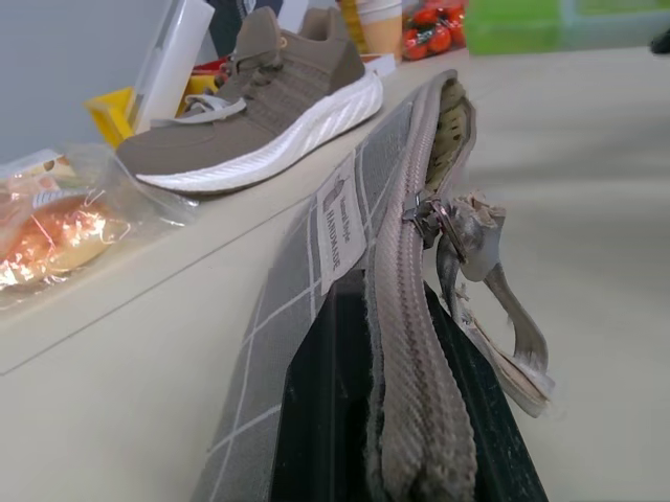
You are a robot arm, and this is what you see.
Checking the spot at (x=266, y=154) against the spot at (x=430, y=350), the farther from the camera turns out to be the spot at (x=266, y=154).
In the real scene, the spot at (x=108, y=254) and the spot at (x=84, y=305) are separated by 0.06 m, point to point.
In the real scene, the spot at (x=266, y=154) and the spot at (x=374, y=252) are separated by 0.29 m, point to point.
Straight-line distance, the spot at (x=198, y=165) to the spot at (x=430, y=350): 0.30 m.
